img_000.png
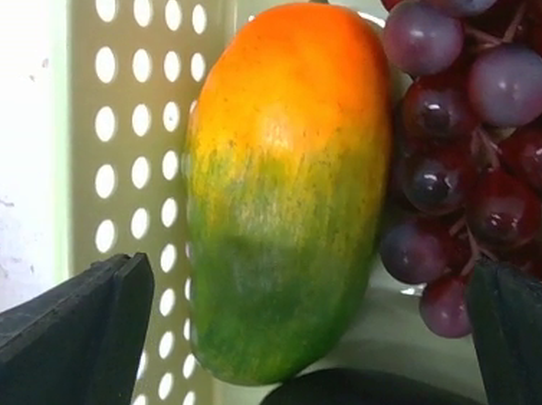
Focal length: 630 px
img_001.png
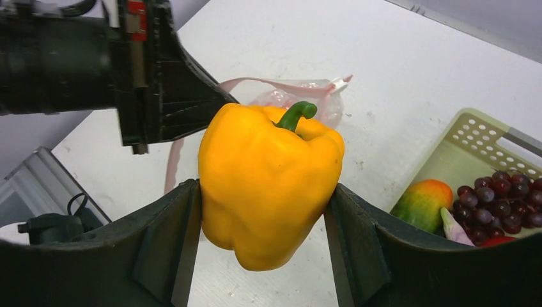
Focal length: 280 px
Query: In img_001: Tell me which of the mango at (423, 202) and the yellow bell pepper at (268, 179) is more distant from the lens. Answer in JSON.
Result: {"answer": "mango"}
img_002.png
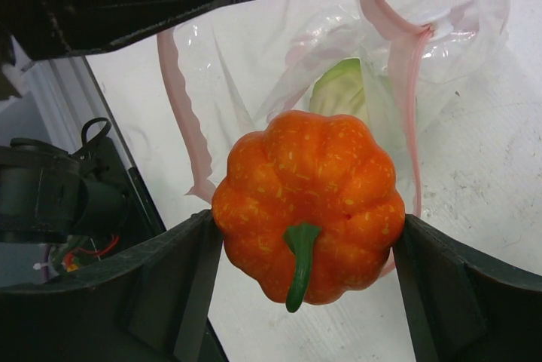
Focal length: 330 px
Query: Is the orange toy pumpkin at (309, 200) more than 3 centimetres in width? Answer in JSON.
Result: {"answer": true}
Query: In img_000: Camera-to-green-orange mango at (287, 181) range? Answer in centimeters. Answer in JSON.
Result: {"answer_cm": 16.6}
